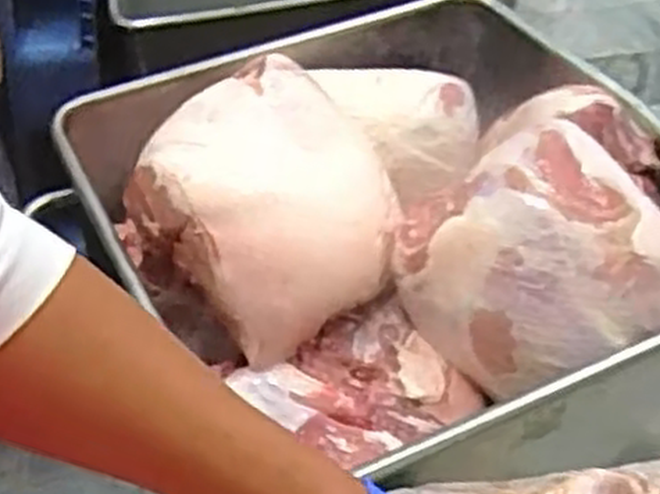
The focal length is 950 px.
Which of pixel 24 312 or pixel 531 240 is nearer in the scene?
pixel 24 312

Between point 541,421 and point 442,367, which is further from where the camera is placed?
point 442,367

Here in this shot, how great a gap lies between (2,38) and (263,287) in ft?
2.342

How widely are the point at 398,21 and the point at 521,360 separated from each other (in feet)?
1.977

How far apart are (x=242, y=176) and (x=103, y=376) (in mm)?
635

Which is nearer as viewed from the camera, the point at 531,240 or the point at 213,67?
the point at 531,240

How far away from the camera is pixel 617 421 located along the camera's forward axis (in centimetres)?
105.8

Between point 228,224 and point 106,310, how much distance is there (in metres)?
0.574

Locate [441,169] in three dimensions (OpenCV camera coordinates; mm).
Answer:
(146, -102, 1278)

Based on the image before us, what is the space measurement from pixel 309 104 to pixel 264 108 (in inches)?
2.51

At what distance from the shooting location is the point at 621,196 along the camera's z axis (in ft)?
3.258

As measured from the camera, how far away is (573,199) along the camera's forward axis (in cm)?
97.1

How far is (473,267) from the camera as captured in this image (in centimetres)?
98.6

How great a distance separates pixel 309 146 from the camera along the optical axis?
1089 mm

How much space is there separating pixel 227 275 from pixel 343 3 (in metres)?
0.590

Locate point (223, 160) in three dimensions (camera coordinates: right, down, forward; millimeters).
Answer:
(-117, -94, 1033)

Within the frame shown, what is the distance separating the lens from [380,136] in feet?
4.081

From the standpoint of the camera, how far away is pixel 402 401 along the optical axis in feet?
3.468

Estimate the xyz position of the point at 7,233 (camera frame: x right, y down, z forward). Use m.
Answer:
(-0.139, -0.006, 0.402)

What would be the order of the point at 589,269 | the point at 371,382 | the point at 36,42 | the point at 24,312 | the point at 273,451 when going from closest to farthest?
the point at 24,312, the point at 273,451, the point at 589,269, the point at 371,382, the point at 36,42

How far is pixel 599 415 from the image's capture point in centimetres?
102.0

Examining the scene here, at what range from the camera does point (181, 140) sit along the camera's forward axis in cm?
102.1

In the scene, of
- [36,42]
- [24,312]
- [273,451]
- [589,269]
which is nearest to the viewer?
[24,312]
